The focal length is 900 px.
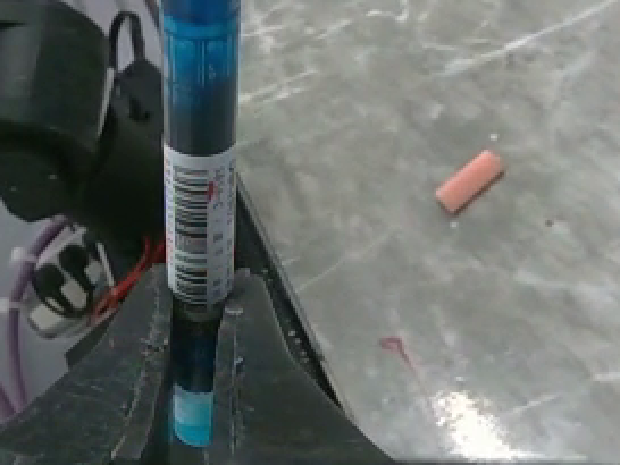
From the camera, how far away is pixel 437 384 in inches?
14.80

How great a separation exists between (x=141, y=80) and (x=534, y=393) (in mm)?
305

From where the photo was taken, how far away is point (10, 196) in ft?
1.33

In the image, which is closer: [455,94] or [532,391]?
[532,391]

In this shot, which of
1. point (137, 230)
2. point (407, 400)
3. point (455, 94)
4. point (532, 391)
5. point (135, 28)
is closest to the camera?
point (532, 391)

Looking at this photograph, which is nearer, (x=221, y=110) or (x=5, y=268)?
(x=221, y=110)

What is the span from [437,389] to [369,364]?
3.4cm

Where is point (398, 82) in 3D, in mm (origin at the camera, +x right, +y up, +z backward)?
(43, 75, -448)

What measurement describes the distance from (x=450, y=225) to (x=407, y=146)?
0.05m

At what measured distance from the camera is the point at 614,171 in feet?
1.22

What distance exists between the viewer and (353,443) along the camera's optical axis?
0.08 metres

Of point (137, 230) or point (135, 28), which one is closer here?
point (137, 230)

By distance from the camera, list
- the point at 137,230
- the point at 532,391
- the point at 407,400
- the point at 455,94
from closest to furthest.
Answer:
the point at 532,391 → the point at 407,400 → the point at 455,94 → the point at 137,230

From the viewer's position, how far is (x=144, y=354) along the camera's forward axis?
104 millimetres

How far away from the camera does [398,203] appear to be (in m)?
0.42

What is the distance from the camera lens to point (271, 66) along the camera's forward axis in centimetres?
49.8

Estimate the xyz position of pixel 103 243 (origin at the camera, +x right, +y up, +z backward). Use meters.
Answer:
(-0.112, -0.006, -0.477)

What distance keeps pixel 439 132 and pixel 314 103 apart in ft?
0.26

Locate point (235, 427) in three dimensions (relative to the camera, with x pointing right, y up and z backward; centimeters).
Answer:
(-0.7, -1.8, -8.4)

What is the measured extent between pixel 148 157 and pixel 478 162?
165 mm

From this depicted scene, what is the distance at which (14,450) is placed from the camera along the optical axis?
76 mm

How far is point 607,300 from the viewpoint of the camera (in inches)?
13.94
